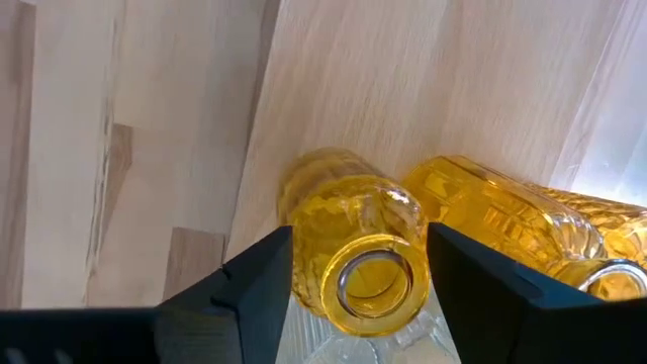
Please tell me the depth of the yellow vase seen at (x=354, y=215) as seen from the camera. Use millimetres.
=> 109mm
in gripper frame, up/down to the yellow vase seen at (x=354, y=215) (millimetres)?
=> Up: 7mm
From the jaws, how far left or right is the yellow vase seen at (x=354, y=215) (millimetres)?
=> Left: 2mm
